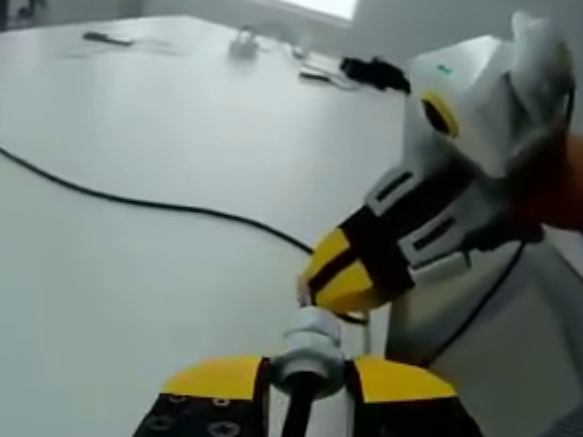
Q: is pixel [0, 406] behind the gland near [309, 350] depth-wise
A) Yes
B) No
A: A
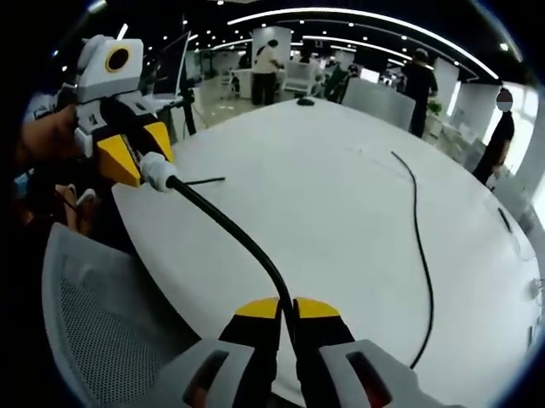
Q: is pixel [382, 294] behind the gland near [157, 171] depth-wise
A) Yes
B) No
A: A
